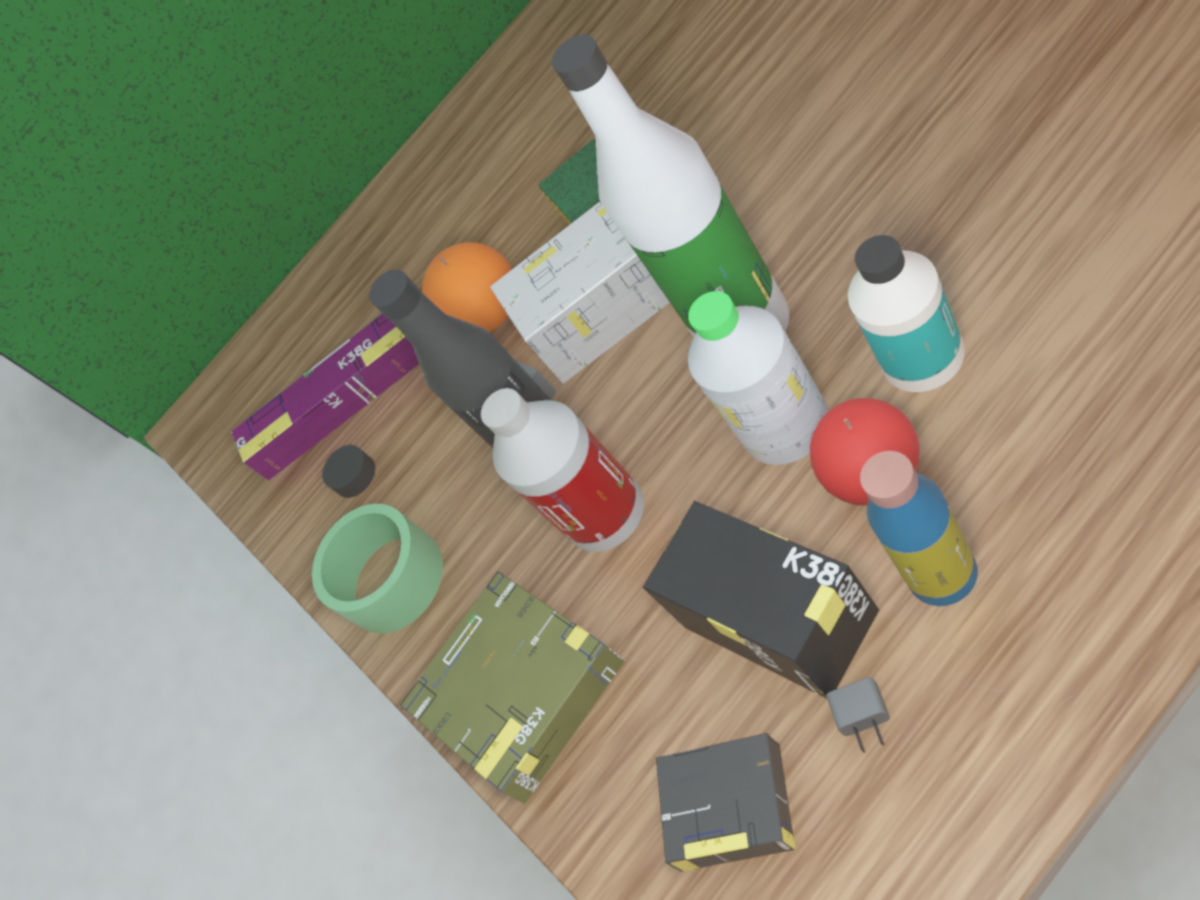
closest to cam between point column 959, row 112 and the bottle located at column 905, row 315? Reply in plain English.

the bottle located at column 905, row 315

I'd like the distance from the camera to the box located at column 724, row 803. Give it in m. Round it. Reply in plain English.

About 0.78 m from the camera.

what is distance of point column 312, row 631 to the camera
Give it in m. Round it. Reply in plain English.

Around 1.88 m.

